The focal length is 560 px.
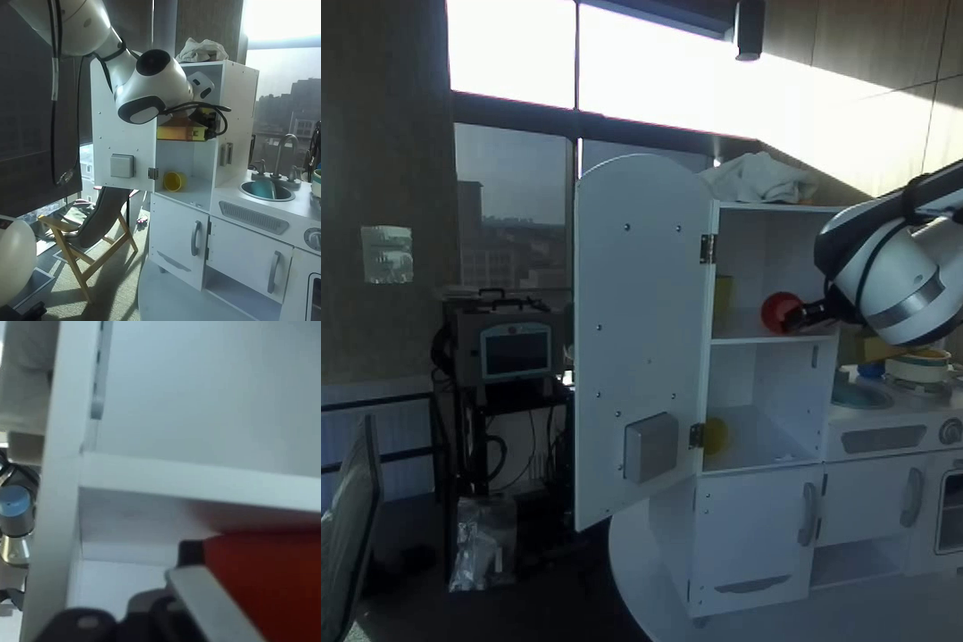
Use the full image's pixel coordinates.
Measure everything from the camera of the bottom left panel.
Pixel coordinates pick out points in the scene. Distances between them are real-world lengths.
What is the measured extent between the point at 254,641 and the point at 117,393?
36.5cm

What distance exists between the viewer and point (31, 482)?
6.018ft

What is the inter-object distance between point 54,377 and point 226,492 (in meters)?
0.051

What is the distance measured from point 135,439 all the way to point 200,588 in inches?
12.94

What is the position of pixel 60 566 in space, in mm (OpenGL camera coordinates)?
(-23, -20, -130)

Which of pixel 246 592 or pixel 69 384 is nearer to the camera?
pixel 69 384

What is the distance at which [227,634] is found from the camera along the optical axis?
0.336 feet

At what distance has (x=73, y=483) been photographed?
0.134 meters

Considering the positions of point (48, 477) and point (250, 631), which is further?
point (48, 477)

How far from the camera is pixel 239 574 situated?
0.545 ft

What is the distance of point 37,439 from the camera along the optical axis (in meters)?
0.191

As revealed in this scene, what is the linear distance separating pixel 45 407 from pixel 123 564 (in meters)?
0.259

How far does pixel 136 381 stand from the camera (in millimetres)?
450

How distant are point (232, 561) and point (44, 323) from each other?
90 mm

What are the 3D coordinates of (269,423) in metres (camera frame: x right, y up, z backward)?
(0.089, 0.047, -0.454)

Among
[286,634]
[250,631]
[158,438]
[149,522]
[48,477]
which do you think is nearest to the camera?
[250,631]

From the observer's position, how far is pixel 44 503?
132mm

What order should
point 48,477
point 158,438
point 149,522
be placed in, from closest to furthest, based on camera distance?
point 48,477, point 149,522, point 158,438

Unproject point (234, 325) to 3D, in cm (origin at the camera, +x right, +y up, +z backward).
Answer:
(6.0, 12.7, -46.1)

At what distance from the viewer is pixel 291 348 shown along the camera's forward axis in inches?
18.25

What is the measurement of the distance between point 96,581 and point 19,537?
1.427 meters

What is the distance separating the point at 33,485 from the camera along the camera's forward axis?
6.014 ft

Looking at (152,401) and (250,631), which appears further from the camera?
(152,401)
